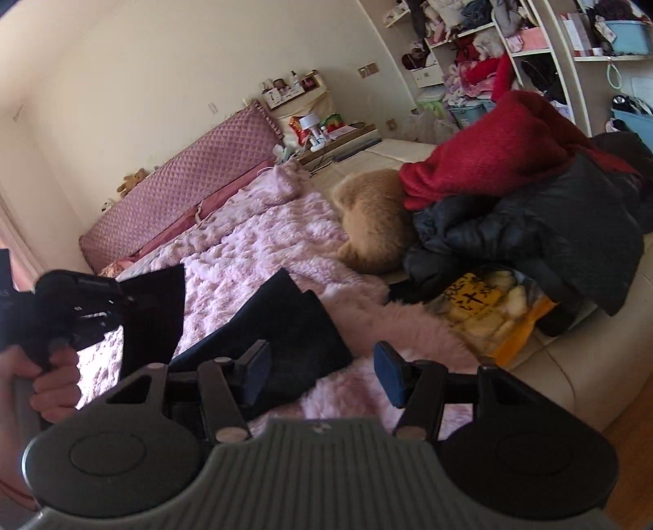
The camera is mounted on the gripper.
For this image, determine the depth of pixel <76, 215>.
217cm
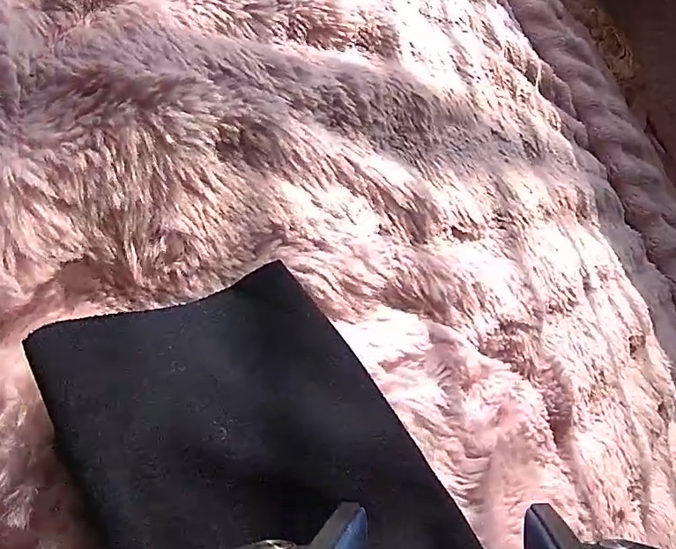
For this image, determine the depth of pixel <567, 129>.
83cm
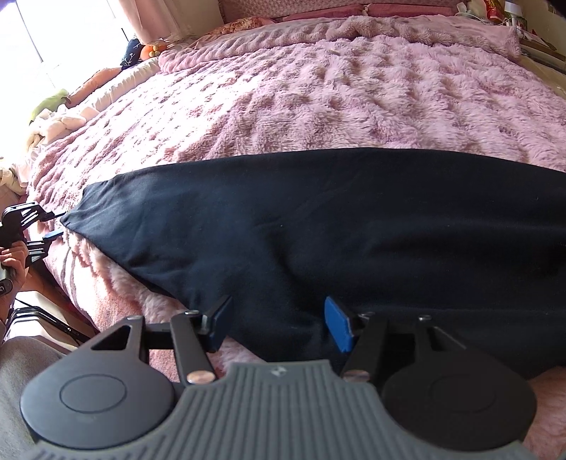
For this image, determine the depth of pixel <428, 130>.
25cm
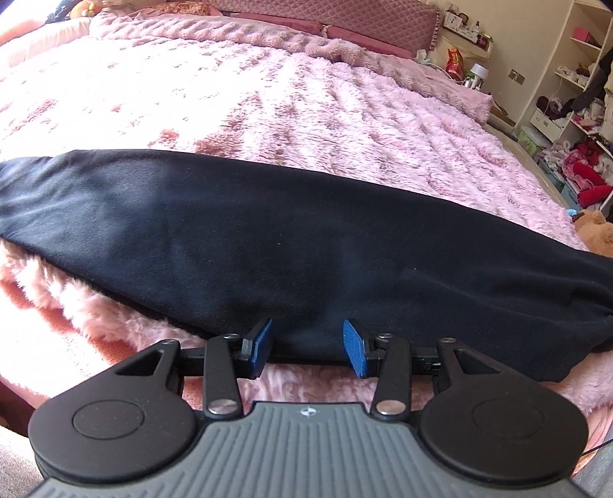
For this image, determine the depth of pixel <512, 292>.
24cm
